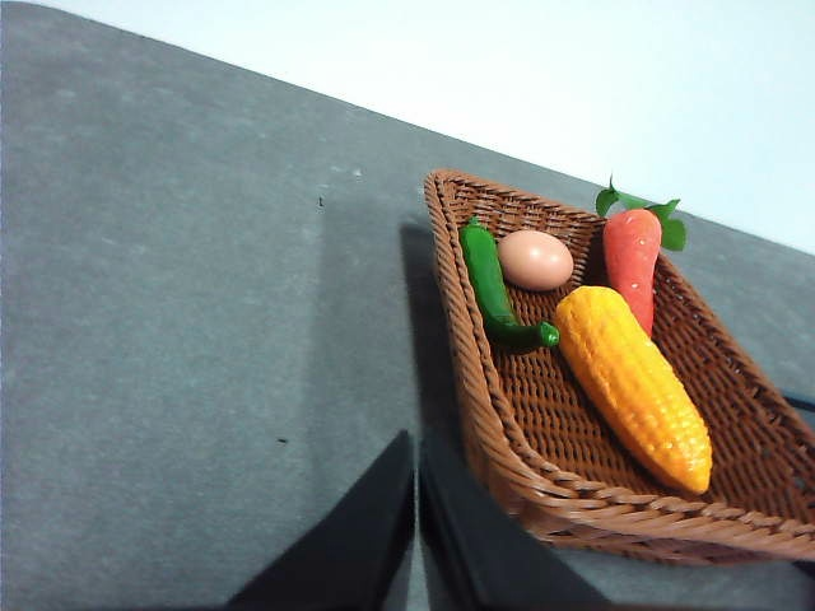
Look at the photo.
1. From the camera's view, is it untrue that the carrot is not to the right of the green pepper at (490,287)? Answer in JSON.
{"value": "yes"}
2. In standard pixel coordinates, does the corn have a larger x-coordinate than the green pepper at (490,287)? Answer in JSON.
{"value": "yes"}
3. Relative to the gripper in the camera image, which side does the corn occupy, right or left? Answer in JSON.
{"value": "right"}
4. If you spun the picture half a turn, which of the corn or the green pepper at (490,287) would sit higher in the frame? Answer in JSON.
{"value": "the corn"}
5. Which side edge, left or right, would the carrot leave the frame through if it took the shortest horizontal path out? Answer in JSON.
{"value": "right"}
